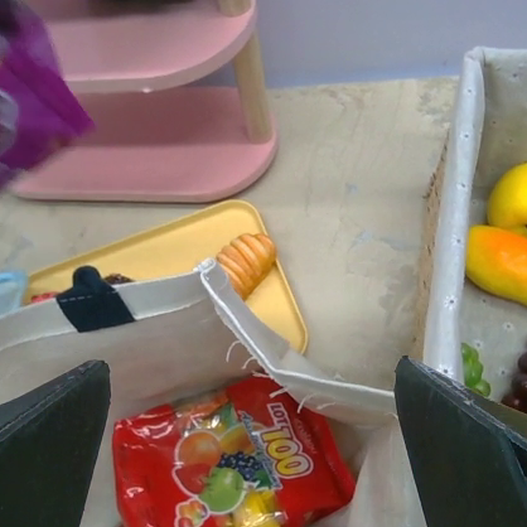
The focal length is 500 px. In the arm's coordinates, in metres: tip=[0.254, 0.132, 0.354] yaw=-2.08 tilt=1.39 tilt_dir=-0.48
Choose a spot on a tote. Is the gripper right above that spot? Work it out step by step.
Tote: at (173, 337)
Where the gripper would land: (314, 499)
Offset right in the picture ~ -0.072 m
Offset up in the picture ~ 0.078 m
Picture right, in the arm's axes = (cos(yaw), sin(yaw)) = (cos(-2.08), sin(-2.08)) = (-0.487, -0.873)
Picture up, in the arm's axes = (-sin(yaw), cos(yaw)) = (0.873, -0.487)
Move = offset right * picture right + offset up * picture up = -0.072 * (-0.487, -0.873) + 0.078 * (0.873, -0.487) = (0.103, 0.025) m
Goal = tip + move = (0.254, 0.132) + (0.103, 0.025) = (0.357, 0.157) m
Distance to move = sqrt(0.103**2 + 0.025**2) = 0.106 m
Lined up (within 0.02 m)? 0.106 >= 0.02, so no
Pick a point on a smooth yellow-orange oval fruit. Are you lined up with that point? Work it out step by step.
Smooth yellow-orange oval fruit: at (509, 265)
Where the gripper would land: (314, 499)
Offset right in the picture ~ 0.191 m
Offset up in the picture ~ 0.199 m
Picture right, in the arm's axes = (cos(yaw), sin(yaw)) = (cos(-2.08), sin(-2.08)) = (-0.487, -0.873)
Picture up, in the arm's axes = (-sin(yaw), cos(yaw)) = (0.873, -0.487)
Move = offset right * picture right + offset up * picture up = 0.191 * (-0.487, -0.873) + 0.199 * (0.873, -0.487) = (0.081, -0.264) m
Goal = tip + move = (0.254, 0.132) + (0.081, -0.264) = (0.335, -0.132) m
Distance to move = sqrt(0.081**2 + (-0.264)**2) = 0.276 m
Lined up (within 0.02 m)? 0.276 >= 0.02, so no
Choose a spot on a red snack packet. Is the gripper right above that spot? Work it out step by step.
Red snack packet: at (226, 472)
Where the gripper would land: (314, 499)
Offset right in the picture ~ -0.066 m
Offset up in the picture ~ 0.020 m
Picture right, in the arm's axes = (cos(yaw), sin(yaw)) = (cos(-2.08), sin(-2.08)) = (-0.487, -0.873)
Picture up, in the arm's axes = (-sin(yaw), cos(yaw)) = (0.873, -0.487)
Move = offset right * picture right + offset up * picture up = -0.066 * (-0.487, -0.873) + 0.020 * (0.873, -0.487) = (0.050, 0.048) m
Goal = tip + move = (0.254, 0.132) + (0.050, 0.048) = (0.304, 0.180) m
Distance to move = sqrt(0.050**2 + 0.048**2) = 0.069 m
Lined up (within 0.02 m)? 0.069 >= 0.02, so no
